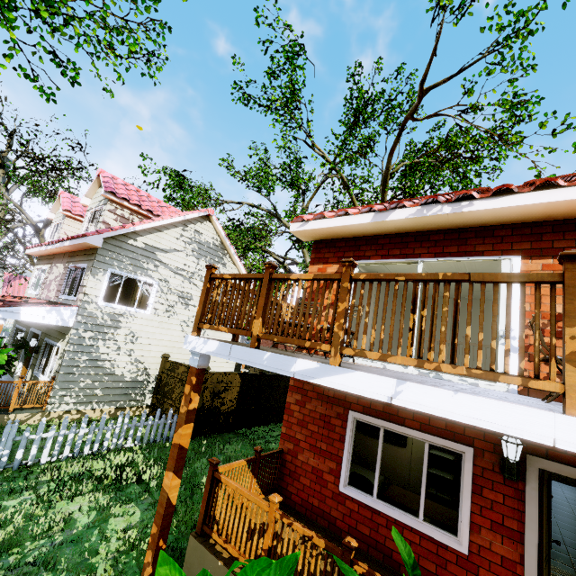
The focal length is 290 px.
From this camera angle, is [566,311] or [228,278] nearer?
[566,311]

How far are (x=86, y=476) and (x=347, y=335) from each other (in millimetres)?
7830

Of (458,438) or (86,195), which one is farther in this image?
(86,195)

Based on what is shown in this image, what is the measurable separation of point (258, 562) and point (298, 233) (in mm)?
5769

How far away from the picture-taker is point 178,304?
43.1 feet

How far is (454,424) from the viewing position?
4.54 m

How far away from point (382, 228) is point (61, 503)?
27.9 feet

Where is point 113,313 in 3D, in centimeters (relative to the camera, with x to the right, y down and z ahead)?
(-664, 98, 1098)

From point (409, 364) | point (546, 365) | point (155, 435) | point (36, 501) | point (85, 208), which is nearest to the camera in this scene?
point (409, 364)

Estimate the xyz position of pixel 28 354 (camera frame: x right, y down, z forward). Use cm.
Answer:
(-978, 249, 1084)

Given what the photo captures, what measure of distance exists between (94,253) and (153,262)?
2126 millimetres

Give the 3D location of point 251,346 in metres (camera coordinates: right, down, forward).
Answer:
(-0.44, 0.72, 3.50)

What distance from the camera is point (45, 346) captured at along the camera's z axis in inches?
443

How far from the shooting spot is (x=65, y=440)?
27.5 ft

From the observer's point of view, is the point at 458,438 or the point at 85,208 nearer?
the point at 458,438

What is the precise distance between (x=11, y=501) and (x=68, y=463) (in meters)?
1.68

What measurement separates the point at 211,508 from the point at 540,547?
4572mm

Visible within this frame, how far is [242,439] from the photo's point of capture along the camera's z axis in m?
11.2

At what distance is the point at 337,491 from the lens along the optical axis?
530 cm

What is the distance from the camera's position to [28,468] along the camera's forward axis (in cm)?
676

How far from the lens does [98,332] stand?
10.6m

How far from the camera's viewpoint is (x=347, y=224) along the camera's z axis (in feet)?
19.4

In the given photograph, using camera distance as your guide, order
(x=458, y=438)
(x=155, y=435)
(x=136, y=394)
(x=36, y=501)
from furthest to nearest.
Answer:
(x=136, y=394) > (x=155, y=435) > (x=36, y=501) > (x=458, y=438)
